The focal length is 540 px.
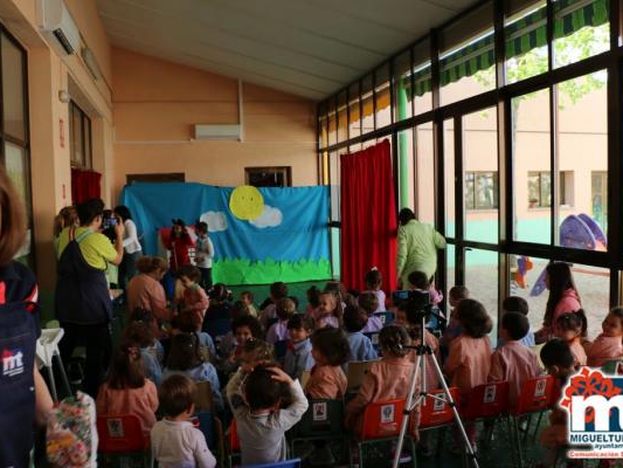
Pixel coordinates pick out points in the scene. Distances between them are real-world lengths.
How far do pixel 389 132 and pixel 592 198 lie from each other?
3104 millimetres

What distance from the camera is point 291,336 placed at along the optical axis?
3085 millimetres

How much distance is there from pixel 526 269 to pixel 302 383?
7.90 feet

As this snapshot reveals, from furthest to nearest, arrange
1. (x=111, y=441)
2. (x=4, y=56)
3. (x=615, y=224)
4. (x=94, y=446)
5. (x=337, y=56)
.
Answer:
(x=337, y=56) → (x=4, y=56) → (x=615, y=224) → (x=111, y=441) → (x=94, y=446)

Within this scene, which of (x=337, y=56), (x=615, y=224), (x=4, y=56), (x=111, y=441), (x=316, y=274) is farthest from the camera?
(x=316, y=274)

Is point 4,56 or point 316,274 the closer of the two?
point 4,56

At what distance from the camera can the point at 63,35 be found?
13.9 feet

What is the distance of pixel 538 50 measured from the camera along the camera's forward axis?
396 centimetres

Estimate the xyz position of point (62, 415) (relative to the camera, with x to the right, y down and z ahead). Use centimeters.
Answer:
(-48, 35, 105)

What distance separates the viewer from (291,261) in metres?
9.01

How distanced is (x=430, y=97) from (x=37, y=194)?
377 cm

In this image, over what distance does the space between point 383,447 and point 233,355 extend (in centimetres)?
101

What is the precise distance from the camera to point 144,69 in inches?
361

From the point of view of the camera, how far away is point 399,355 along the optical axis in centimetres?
258

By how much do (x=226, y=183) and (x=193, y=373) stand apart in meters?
6.93

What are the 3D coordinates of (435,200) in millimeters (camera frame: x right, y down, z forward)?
(1264, -340, 5525)

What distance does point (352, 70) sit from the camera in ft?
23.8

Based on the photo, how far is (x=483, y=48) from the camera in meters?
4.61

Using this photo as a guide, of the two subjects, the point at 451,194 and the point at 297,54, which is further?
the point at 297,54

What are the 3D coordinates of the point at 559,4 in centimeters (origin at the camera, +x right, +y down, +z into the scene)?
(169, -156, 369)

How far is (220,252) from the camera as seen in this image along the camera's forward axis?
8.72 m

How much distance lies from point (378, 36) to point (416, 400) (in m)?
4.47

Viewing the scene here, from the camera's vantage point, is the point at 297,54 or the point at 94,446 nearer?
the point at 94,446
